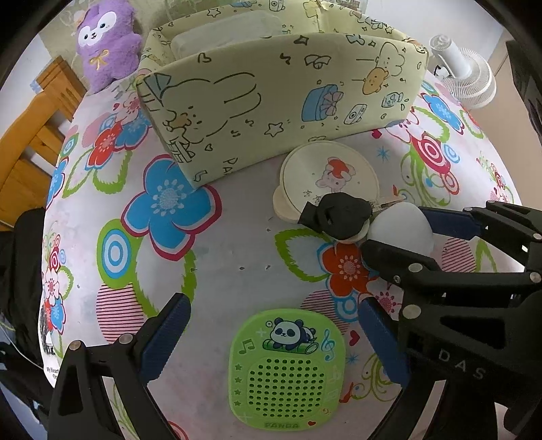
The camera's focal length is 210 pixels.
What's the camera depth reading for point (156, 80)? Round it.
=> approximately 2 in
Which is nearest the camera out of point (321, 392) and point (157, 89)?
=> point (157, 89)
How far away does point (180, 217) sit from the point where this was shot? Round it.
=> approximately 6 in
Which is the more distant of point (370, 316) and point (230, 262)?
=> point (230, 262)
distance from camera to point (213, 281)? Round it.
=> approximately 5 in
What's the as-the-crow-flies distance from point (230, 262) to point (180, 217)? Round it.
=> approximately 2 in
